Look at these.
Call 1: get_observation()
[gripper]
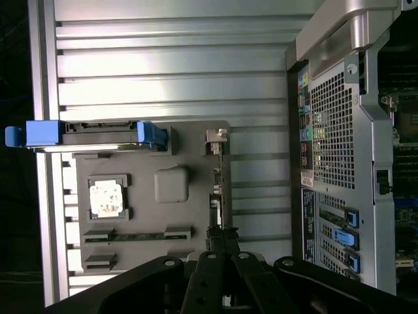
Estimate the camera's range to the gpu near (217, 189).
Looks like 29.7 cm.

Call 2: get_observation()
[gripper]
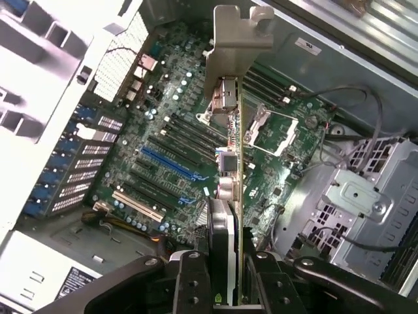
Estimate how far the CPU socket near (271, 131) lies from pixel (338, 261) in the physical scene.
20.8 cm

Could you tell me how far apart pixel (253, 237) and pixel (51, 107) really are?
That's roughly 39.3 cm.

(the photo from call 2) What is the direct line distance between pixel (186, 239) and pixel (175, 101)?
My estimate is 22.1 cm.

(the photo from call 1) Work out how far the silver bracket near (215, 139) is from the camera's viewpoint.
The silver bracket near (215, 139) sits about 24.7 cm away.

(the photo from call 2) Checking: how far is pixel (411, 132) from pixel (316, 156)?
Somewhere around 13.1 cm.

